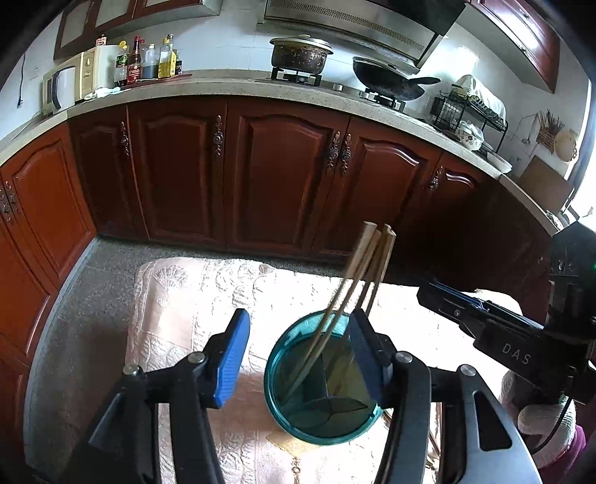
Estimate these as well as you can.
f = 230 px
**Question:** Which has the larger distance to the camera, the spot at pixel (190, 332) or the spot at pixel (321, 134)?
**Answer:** spot at pixel (321, 134)

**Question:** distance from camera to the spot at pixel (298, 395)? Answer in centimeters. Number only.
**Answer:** 19.3

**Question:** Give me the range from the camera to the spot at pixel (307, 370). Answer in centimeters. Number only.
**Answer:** 20.0

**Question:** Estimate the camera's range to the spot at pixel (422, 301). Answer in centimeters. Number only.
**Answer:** 15.5

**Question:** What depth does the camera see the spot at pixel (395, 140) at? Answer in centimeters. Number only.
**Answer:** 68.2

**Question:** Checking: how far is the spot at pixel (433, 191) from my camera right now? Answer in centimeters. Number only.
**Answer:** 82.0

